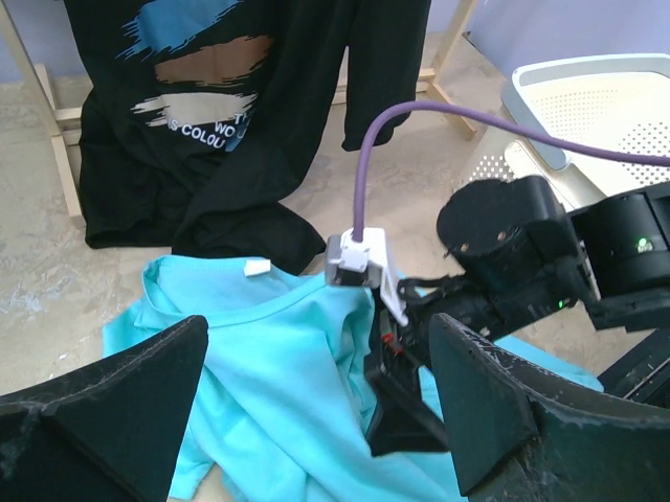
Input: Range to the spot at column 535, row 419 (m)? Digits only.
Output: 0.070
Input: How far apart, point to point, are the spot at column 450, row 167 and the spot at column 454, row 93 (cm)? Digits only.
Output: 20.8
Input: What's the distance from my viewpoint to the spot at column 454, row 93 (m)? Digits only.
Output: 0.767
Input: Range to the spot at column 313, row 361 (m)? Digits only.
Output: 0.365
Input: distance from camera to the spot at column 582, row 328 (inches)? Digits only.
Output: 21.2
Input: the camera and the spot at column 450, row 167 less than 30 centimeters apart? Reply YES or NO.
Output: NO.
